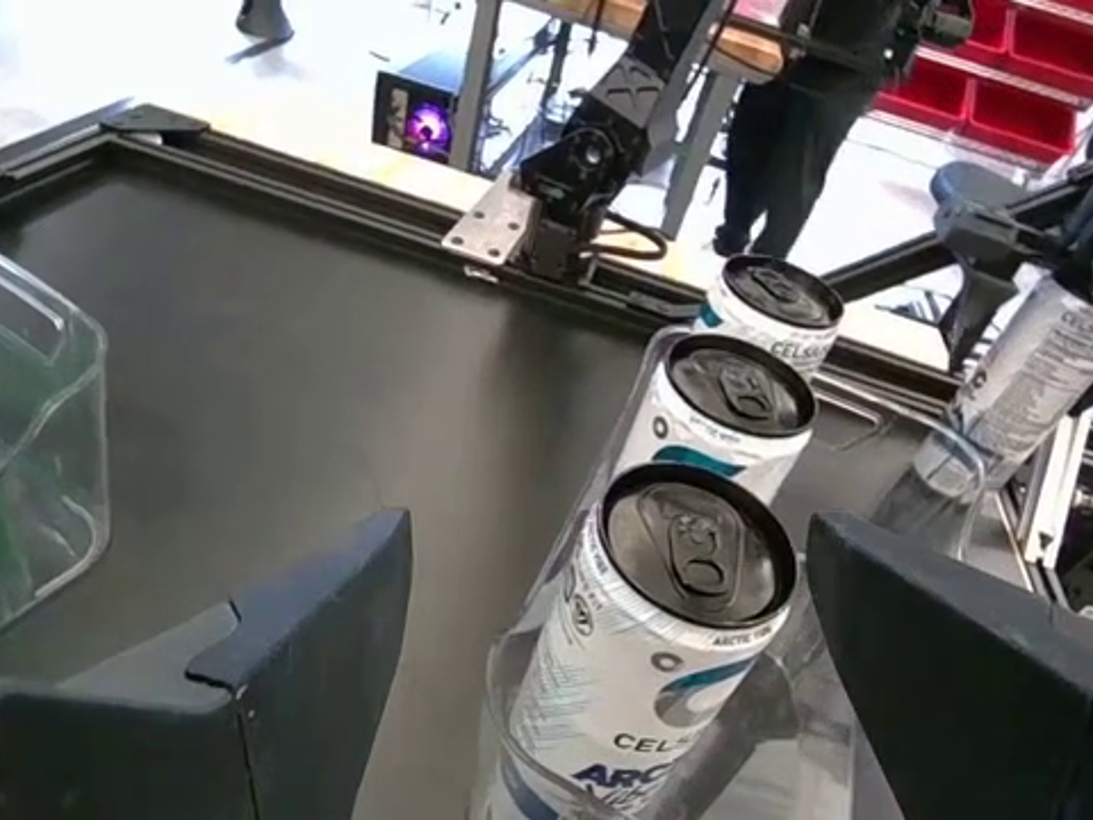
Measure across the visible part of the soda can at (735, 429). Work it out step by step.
Actual span ≈ 5.4 cm
Endpoints: (647, 393), (798, 456)
Apparent span = √((798 - 647)² + (456 - 393)²) = 164 px
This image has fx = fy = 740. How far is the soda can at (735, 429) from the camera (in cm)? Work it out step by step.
Distance from the camera = focal length × actual span / apparent span = 740 × 5.4 / 164 = 24.4 cm
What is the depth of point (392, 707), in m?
0.30
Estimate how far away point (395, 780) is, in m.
0.28
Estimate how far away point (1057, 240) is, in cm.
41.3
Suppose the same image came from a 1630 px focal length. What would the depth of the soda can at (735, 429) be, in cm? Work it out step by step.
Distance from the camera = focal length × actual span / apparent span = 1630 × 5.4 / 164 = 53.7 cm
